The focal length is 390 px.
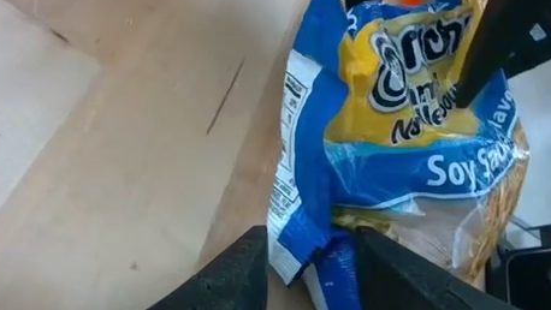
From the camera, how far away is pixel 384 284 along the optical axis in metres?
0.081

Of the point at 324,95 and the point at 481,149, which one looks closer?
the point at 324,95

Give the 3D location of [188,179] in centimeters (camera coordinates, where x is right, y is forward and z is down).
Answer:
(-2.5, 11.0, 0.7)

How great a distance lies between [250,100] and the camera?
134mm

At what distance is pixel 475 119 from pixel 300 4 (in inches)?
3.42

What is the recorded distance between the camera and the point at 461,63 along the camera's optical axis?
137 millimetres

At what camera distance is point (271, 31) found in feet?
0.504

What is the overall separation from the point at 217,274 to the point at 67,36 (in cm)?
7.6

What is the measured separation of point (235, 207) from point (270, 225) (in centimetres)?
1.3

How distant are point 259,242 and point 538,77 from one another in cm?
374.5

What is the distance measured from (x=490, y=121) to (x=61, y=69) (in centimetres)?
13.5

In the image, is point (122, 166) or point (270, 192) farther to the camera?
point (270, 192)

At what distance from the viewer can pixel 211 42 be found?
0.437 ft

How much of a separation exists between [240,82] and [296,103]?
0.041 meters

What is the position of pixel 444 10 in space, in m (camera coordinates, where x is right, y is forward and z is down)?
(0.057, 0.132, -0.048)

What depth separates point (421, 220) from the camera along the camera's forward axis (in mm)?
109

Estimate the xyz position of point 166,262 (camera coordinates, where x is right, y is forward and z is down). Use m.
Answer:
(-0.028, 0.098, 0.027)

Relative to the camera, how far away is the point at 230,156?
4.77 inches

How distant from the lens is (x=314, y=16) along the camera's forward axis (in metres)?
0.096

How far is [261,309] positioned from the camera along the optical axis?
88mm
